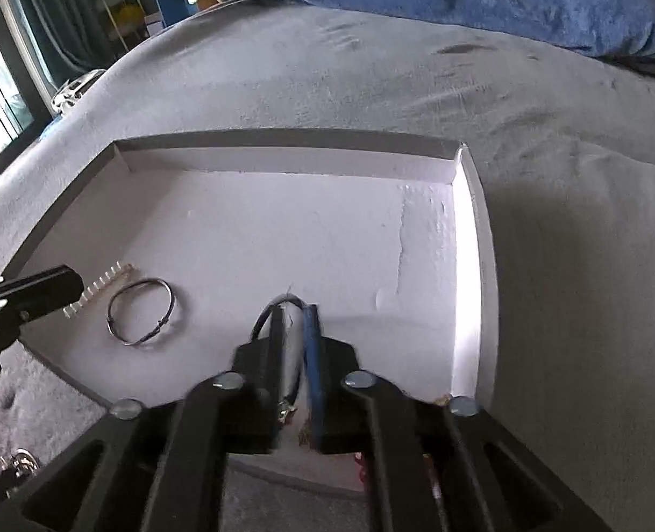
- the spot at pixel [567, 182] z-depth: 20.9 centimetres.
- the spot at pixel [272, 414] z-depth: 7.2 centimetres.
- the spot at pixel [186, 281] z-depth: 18.4 centimetres.
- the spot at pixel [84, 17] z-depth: 108.6 centimetres.
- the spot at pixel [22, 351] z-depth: 15.6 centimetres.
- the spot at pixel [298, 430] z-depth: 13.1 centimetres.
